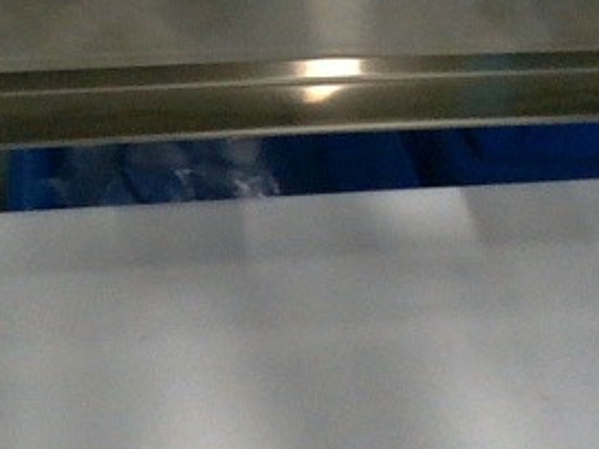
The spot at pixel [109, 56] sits 0.294 m from the camera.
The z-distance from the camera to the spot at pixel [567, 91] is 0.348 m.
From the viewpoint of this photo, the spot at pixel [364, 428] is 0.351 m away.
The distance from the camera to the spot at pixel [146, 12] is 0.286 m.
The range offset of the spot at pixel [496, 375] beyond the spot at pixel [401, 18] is 0.070 m.
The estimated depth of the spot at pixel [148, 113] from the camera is 0.319 m.
